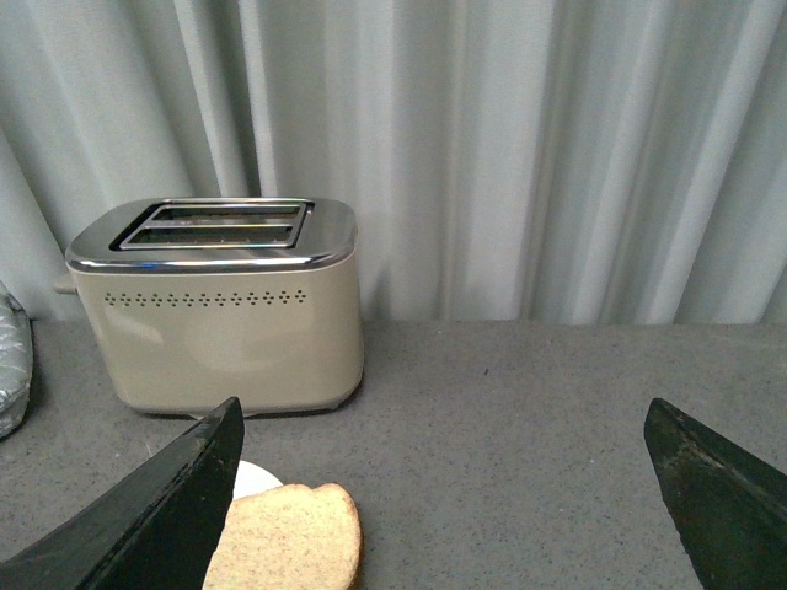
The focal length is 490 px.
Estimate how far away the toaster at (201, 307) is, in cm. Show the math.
Real size ~ 24.1 cm
Opposite edges: (84, 307), (359, 307)
Size in pixels = 359 - 84 = 275 px
Distance from the camera = focal length * real size / size in pixels = 490 * 24.1 / 275 = 42.9 cm
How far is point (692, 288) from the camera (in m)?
0.658
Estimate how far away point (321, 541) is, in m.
0.349
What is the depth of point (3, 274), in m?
0.613
